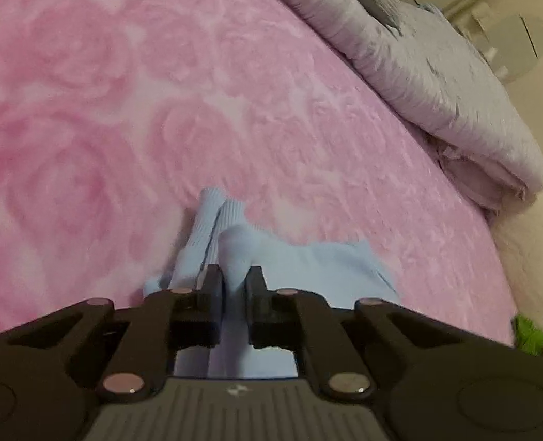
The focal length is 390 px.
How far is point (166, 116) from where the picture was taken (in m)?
0.265

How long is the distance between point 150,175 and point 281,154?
0.564 ft

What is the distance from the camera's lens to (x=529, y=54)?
145.1cm

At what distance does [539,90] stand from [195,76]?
174.2 centimetres

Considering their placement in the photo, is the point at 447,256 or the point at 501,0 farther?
the point at 501,0

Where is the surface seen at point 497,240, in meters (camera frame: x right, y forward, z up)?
(0.756, 1.140, -0.082)

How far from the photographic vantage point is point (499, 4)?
5.283ft

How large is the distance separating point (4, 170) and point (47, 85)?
69mm

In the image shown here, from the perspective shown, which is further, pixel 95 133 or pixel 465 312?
pixel 465 312

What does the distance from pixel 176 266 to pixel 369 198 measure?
351 mm

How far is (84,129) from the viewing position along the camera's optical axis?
0.199 meters

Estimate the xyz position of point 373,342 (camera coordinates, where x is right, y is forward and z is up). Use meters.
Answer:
(0.023, 0.082, -0.028)

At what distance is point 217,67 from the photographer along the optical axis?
0.357 meters

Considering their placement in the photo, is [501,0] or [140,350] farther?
[501,0]

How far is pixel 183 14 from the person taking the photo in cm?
35.3

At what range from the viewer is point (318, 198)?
38.7 centimetres

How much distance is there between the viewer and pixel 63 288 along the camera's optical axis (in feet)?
0.497

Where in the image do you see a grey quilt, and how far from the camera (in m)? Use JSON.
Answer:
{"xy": [446, 70], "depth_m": 0.928}
